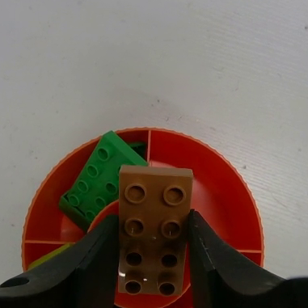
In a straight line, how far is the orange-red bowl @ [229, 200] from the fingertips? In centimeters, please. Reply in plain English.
Measured at the fingertips, my distance to the orange-red bowl @ [229, 200] is 8.7 cm.
